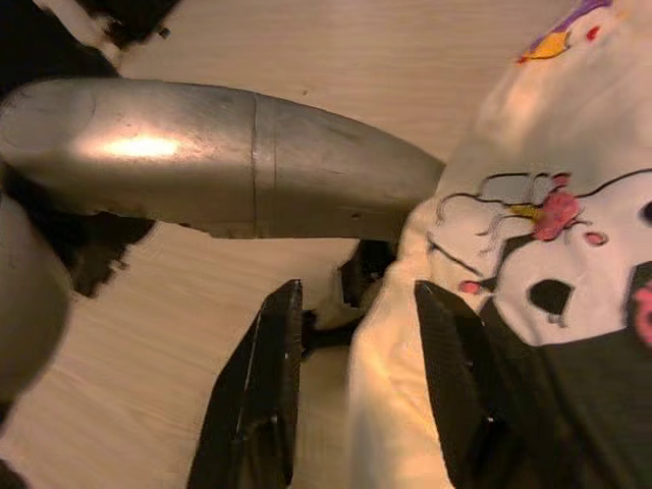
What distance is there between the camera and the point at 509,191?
0.259 meters

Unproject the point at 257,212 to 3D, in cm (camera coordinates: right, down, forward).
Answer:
(-4.6, -1.7, 27.0)

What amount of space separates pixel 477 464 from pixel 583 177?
7.86 inches

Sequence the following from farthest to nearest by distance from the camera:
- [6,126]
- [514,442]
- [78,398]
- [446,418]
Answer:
[78,398] → [6,126] → [446,418] → [514,442]

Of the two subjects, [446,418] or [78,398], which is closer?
[446,418]

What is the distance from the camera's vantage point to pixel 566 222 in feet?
0.700

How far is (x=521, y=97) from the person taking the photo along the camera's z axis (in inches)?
11.77

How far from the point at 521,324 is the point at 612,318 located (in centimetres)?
3.7

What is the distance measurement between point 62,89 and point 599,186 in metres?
0.297

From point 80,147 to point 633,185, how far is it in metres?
0.283

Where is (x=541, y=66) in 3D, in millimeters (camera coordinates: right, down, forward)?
(153, -124, 296)

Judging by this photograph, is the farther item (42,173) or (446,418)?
(42,173)

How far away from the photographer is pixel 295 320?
9.5 cm

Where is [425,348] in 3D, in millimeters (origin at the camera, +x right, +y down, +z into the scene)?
(25, 28, 106)

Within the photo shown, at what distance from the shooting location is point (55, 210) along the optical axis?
0.247 metres

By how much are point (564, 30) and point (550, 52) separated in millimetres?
16

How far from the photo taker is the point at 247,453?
6.4 cm

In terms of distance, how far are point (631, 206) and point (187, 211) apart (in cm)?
24.0

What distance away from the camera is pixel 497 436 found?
68 mm

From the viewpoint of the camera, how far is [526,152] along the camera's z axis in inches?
10.55

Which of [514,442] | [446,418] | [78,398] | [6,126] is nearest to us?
[514,442]

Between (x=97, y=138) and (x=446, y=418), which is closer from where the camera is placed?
(x=446, y=418)

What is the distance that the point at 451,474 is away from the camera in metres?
0.082
